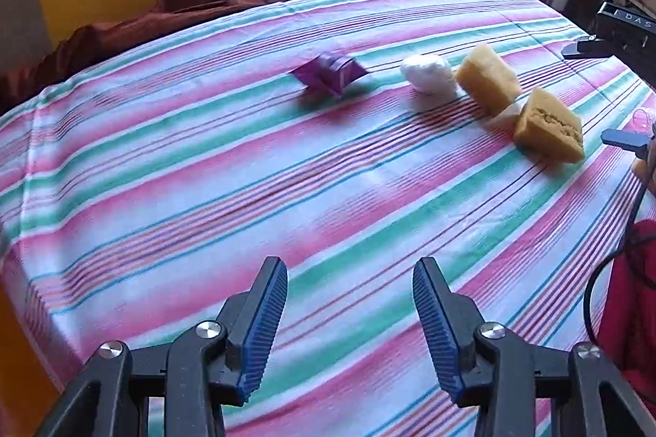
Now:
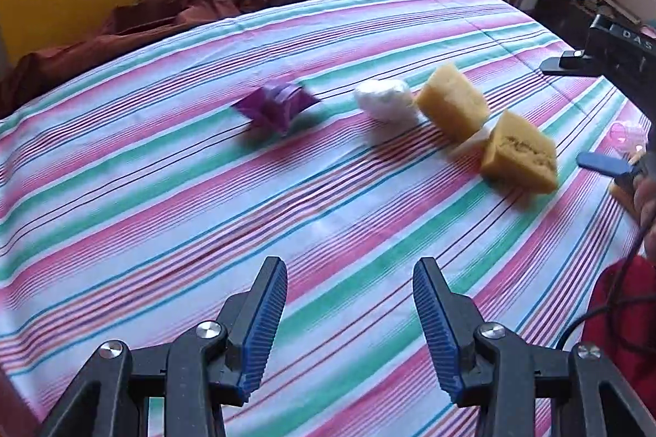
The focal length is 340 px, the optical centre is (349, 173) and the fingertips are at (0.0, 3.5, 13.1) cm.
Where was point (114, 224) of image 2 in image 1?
[177, 169]
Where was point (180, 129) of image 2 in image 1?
[240, 92]
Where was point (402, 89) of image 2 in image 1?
[443, 64]
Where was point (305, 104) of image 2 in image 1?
[357, 74]
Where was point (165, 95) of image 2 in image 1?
[224, 64]
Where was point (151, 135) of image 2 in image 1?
[211, 96]
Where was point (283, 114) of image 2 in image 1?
[337, 80]
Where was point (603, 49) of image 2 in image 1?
[611, 32]
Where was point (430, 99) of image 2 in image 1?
[468, 73]
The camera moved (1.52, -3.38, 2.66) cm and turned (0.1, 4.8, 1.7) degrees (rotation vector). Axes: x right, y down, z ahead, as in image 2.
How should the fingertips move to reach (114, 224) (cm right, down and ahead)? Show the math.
In image 1: (177, 169)
Lens distortion: too large to triangulate
Depth ~ 19.7 cm
Right of the camera ~ -16.6 cm
Down from the camera ~ 3.6 cm
From the fingertips = (right, down, depth) - fingertips = (-16.6, 3.6, 19.7) - (0.0, 3.5, 13.1) = (-16.6, 0.1, 6.6) cm
Between the fingers? no
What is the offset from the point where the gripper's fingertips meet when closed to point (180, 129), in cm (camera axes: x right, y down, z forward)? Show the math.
In image 1: (240, 92)
Lens distortion: noticeable, but triangulation still works here
Corrected for the turn = (240, 92) rotated by (-0.1, -4.8, -1.7) degrees = (205, 94)
Shift in y = 94 - 129 = -35 px
Pixels from centre = 94 - 173 = -79 px
Depth = (focal length * move down - pixels from centre * move ahead) / shift = (340 * (-3.38) - (-79) * 2.66) / (-35) = (-1149.2 - (-210.14)) / (-35) = -939.06 / (-35) = 26.8 cm
Right of the camera ~ -14.7 cm
Down from the camera ~ -3.8 cm
From the fingertips = (right, down, depth) - fingertips = (-14.7, -3.8, 26.8) - (0.0, 3.5, 13.1) = (-14.7, -7.3, 13.7) cm
Between the fingers? no
